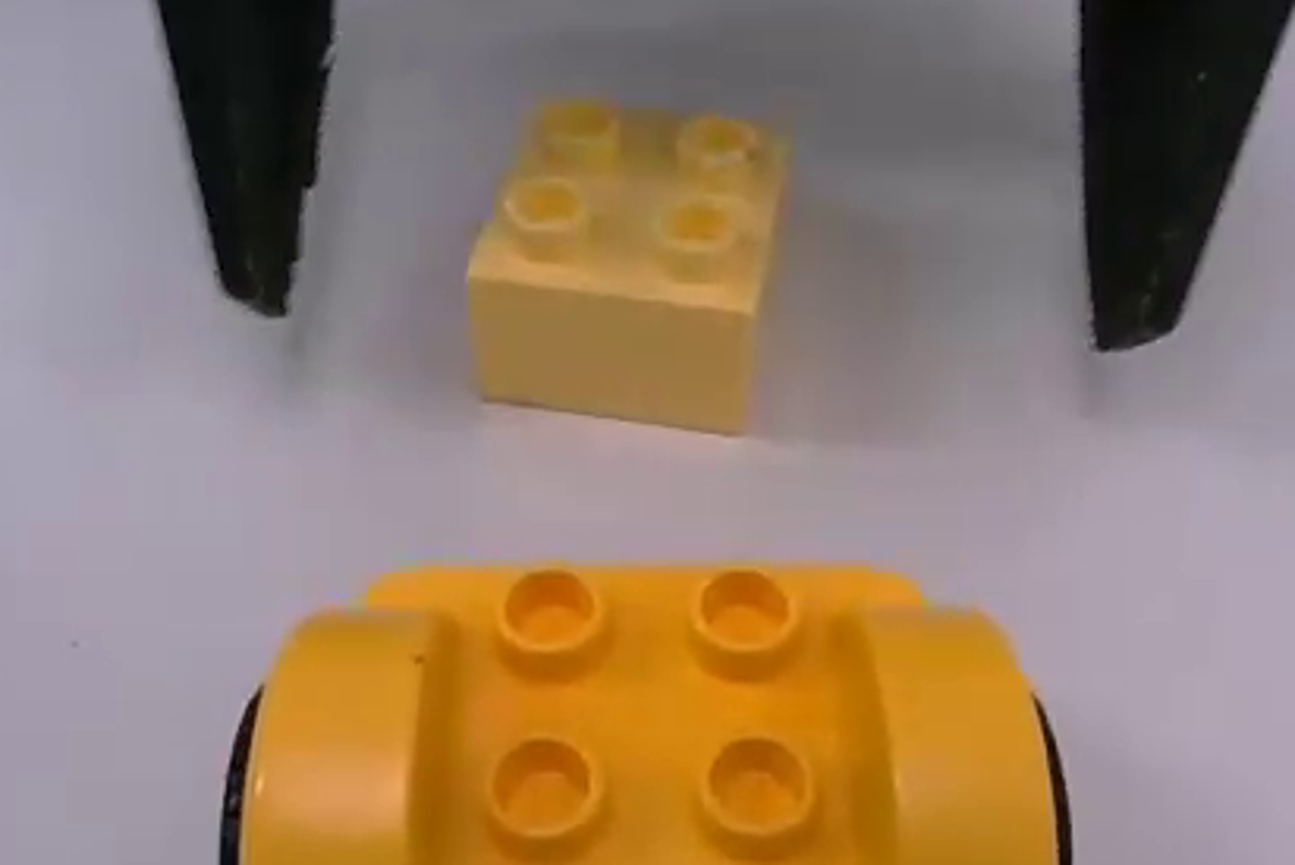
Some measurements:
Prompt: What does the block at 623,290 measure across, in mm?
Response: 32 mm

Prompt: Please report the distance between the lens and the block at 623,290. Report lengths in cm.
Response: 13.3 cm

